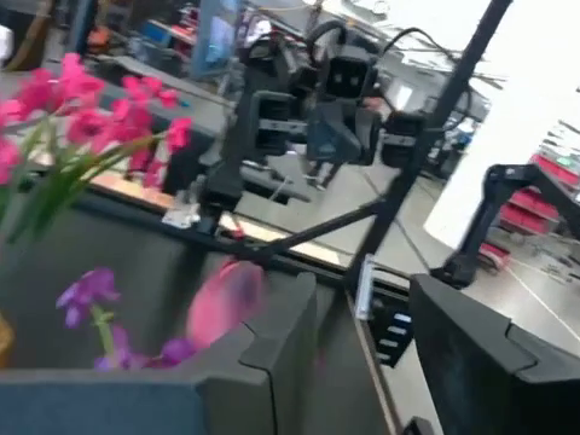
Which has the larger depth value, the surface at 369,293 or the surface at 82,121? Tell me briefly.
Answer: That's the surface at 369,293.
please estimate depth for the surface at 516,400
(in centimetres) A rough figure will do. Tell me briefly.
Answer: About 5 cm from the camera.
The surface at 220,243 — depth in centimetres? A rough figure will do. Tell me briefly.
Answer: About 86 cm from the camera.
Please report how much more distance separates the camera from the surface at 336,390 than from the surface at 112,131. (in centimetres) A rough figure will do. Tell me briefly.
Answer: 24 cm more distance.
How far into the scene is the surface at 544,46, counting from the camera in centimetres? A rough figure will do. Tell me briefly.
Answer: About 389 cm.
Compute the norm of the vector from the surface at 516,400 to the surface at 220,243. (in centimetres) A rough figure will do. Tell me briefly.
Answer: Best guess: 83 cm.
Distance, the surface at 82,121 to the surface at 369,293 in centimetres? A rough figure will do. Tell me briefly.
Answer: Estimated: 68 cm.
